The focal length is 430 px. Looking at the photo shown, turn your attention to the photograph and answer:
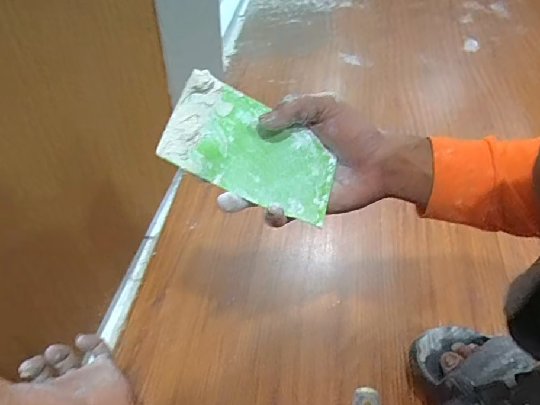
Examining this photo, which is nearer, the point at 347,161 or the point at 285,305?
the point at 347,161

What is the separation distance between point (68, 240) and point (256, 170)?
268mm

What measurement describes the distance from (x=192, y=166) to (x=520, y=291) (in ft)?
1.055

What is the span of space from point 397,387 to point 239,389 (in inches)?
8.12

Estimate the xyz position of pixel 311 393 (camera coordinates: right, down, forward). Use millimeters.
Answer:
(54, 248, 561)

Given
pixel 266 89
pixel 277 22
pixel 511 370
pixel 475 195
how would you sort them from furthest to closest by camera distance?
pixel 277 22 → pixel 266 89 → pixel 511 370 → pixel 475 195

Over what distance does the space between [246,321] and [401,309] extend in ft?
0.764

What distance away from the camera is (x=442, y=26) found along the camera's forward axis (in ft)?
4.279

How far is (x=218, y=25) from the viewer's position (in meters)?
1.247

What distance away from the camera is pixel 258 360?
58.5cm

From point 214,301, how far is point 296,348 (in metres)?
0.137

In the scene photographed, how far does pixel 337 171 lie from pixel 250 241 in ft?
1.176

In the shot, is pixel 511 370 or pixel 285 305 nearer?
pixel 511 370

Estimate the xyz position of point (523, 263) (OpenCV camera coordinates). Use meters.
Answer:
(0.399, 0.096, 0.686)

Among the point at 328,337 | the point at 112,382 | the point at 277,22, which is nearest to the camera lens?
the point at 112,382

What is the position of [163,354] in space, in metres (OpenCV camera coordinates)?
(-0.144, 0.206, 0.579)

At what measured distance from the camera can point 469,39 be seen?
48.14 inches

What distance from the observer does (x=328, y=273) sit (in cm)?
68.5

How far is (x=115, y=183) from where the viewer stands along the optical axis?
0.591m

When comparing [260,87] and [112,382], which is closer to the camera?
[112,382]

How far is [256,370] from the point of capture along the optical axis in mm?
575

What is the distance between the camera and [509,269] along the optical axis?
68.6cm

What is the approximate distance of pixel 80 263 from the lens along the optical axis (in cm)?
51.9
